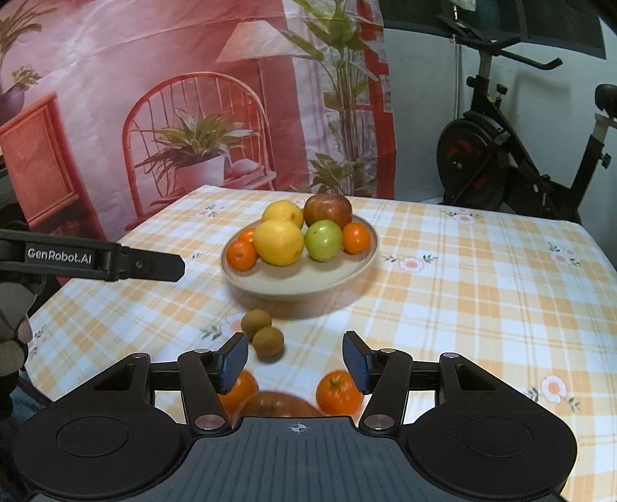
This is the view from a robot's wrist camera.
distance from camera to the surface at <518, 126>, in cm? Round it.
approximately 96 centimetres
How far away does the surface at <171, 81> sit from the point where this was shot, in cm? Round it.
approximately 57 centimetres
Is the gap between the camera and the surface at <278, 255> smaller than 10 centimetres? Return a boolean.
false
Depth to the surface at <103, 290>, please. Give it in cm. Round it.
approximately 39 centimetres
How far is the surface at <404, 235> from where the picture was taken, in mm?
approximately 384 millimetres
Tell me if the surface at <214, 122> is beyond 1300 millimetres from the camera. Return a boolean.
false
